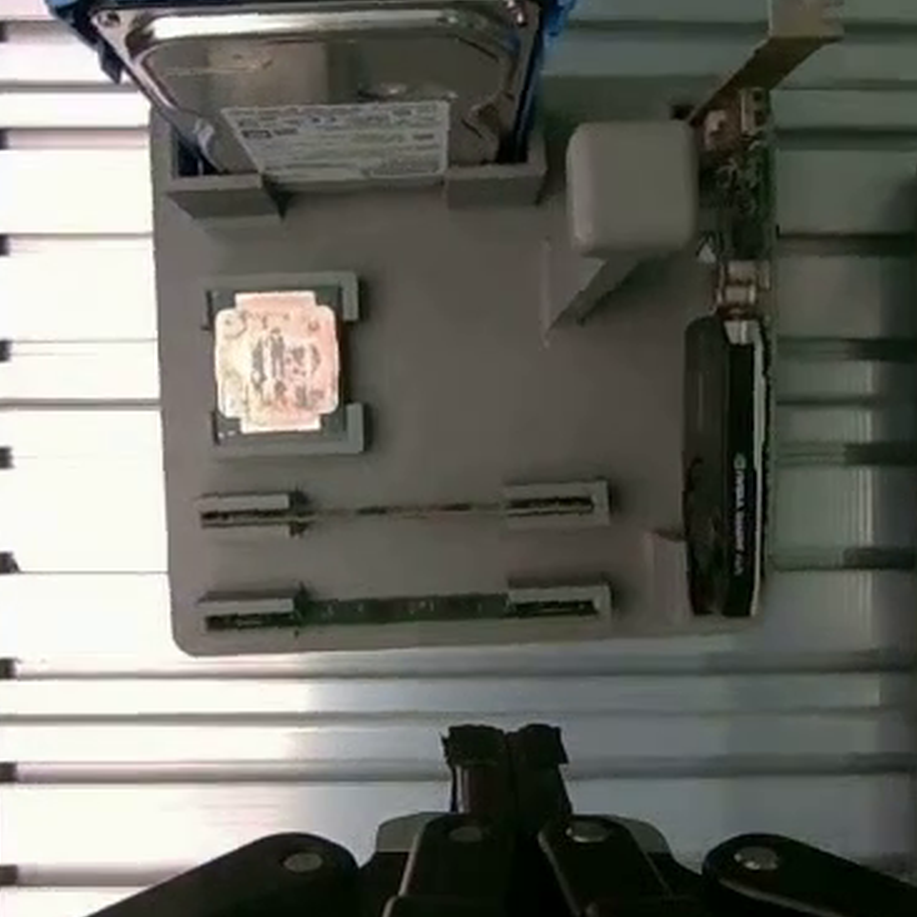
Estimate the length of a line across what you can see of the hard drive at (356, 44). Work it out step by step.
True span ≈ 10.5 cm
Endpoints: (100, 47), (546, 42)
Span in the image = √((546 − 100)² + (47 − 42)²) = 446 px
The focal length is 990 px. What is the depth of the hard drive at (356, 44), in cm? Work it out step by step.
Depth = focal length × true span / span in the image = 990 × 10.5 / 446 = 23.3 cm
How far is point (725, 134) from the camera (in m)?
0.296
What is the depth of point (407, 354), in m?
0.357
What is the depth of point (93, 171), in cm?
36.4
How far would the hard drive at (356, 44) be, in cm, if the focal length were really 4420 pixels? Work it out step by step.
Depth = focal length × true span / span in the image = 4420 × 10.5 / 446 = 104.1 cm
